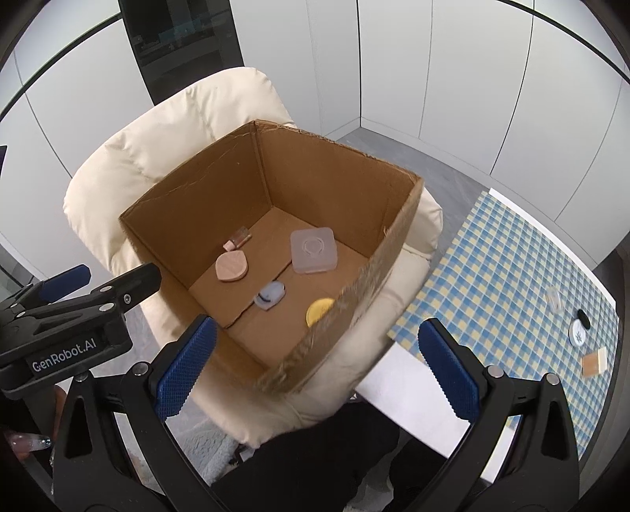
the point at 215,288 distance to camera: 425 mm
range to the point at 496,166: 959 mm
greater camera distance (the point at 429,70, the point at 202,213): the point at 429,70
spatial distance the point at 447,76 to the point at 202,213: 1225 mm
measured depth of the point at 137,157: 340 mm
closer: the point at 447,76 or the point at 432,175: the point at 447,76
